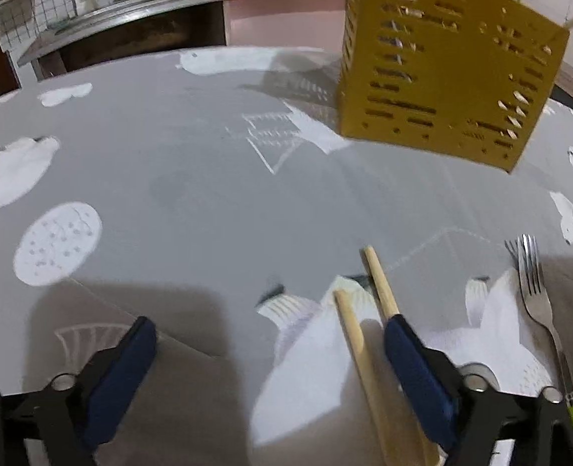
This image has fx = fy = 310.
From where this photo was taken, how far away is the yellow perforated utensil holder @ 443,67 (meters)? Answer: 0.155 meters
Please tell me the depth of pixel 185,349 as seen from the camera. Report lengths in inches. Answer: 4.4 inches
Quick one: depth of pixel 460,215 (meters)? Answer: 0.164 meters
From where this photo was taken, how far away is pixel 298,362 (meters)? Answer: 0.112 meters
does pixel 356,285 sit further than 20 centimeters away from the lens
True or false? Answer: False
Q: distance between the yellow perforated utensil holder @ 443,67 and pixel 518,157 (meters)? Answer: 0.104 meters
